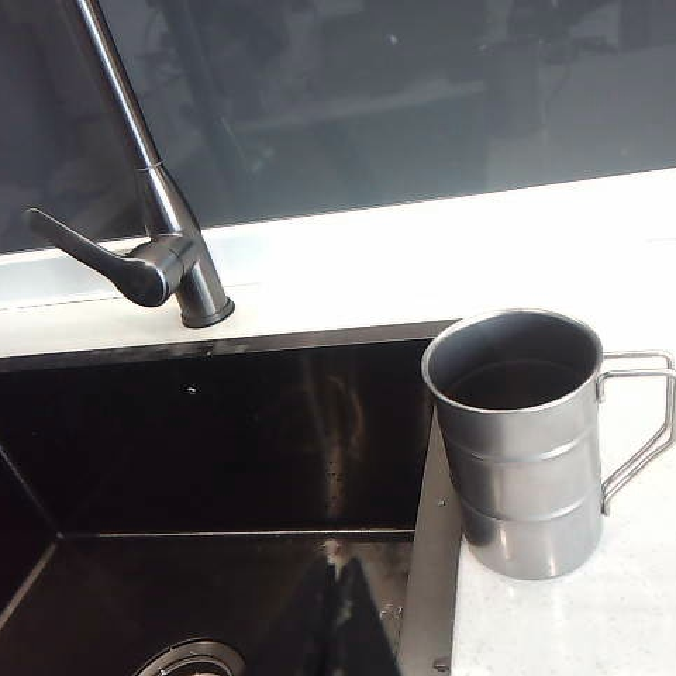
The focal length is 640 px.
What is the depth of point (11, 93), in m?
0.561
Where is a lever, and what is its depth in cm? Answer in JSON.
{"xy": [147, 275], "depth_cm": 49.1}
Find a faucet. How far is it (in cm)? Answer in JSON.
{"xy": [172, 264], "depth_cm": 51.3}
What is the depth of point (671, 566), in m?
0.292
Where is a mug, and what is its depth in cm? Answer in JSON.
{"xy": [516, 379], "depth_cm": 31.1}
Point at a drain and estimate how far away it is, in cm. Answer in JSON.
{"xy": [200, 655], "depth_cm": 52.5}
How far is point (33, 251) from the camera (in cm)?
65.2
